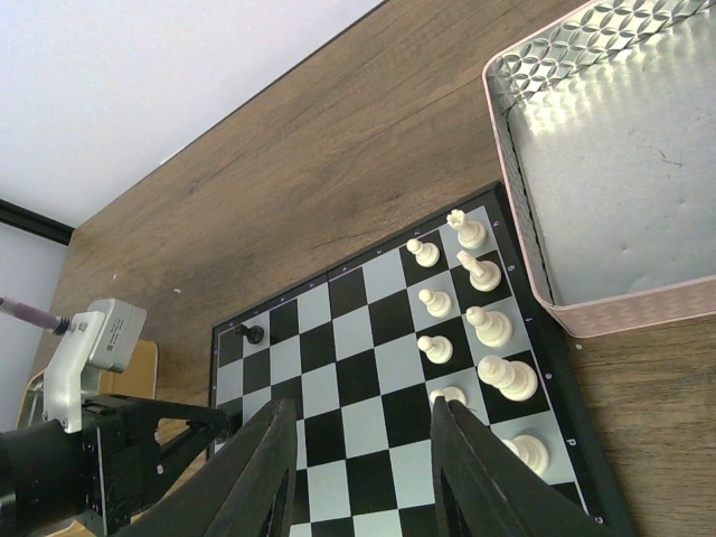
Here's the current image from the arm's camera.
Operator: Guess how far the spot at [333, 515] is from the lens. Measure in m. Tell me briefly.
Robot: Close to 0.260 m.
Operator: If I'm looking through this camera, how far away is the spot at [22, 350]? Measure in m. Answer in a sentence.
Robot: The camera is 0.733 m from the spot at [22, 350].
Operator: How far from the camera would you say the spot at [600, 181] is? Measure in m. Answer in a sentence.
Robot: It's 0.248 m away.
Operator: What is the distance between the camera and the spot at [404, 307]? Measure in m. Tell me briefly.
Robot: 0.283 m from the camera.
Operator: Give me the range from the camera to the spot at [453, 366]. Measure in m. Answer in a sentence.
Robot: The camera is 0.248 m from the spot at [453, 366].
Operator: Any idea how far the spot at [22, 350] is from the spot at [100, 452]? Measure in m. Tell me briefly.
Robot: Around 0.658 m.
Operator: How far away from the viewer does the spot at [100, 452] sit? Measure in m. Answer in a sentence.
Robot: The spot at [100, 452] sits about 0.234 m away.
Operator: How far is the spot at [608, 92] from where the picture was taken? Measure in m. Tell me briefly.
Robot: Close to 0.264 m.
